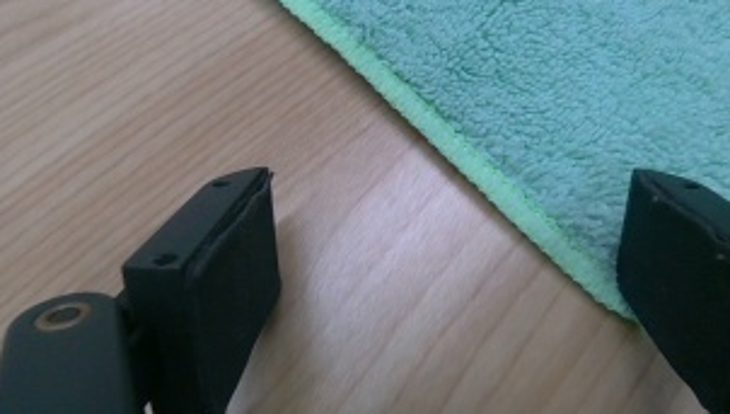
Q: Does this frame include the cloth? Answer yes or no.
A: yes
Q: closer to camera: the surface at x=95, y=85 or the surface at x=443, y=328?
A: surface at x=443, y=328
